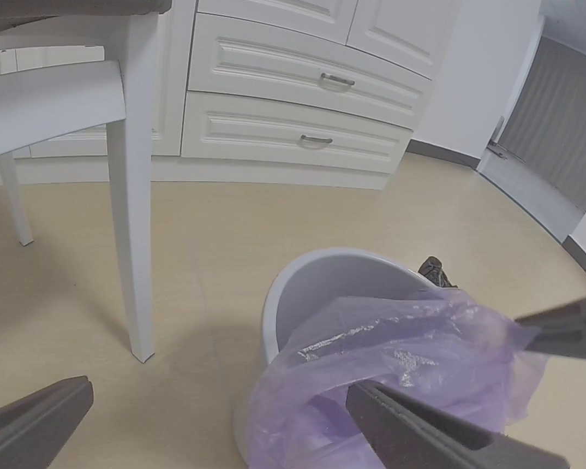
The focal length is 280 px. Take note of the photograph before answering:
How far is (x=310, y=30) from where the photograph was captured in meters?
0.63

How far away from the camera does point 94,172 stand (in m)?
0.62

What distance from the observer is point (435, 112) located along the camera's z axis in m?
1.74

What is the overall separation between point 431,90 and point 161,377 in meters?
1.12

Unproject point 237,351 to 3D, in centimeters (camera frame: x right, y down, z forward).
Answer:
(-8.2, 18.6, 42.1)

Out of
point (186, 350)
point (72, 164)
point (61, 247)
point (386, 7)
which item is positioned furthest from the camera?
point (386, 7)

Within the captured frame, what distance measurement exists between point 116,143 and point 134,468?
1.183 ft

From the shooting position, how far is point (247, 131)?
743mm

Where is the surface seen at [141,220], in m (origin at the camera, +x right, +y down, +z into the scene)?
(-0.127, -0.012, 0.215)

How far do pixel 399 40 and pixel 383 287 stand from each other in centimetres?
78.2

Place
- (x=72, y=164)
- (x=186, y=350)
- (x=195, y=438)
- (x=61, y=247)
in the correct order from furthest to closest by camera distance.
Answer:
(x=72, y=164) → (x=61, y=247) → (x=186, y=350) → (x=195, y=438)

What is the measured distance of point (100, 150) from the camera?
23.32 inches

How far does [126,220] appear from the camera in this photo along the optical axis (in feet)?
0.67

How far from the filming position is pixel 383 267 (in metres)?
0.32

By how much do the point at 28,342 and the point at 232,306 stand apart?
348 millimetres

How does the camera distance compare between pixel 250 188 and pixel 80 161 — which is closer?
pixel 80 161

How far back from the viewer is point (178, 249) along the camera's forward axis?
553 millimetres

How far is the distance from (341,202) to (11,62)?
0.99 meters

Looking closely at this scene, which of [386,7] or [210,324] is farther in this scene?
[386,7]

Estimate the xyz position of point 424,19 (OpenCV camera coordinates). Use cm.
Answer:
(43.2, -63.2, 72.6)

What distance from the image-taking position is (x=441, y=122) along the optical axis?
1821 mm

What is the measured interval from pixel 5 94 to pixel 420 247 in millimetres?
975

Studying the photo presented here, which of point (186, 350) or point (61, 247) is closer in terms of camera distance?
point (186, 350)
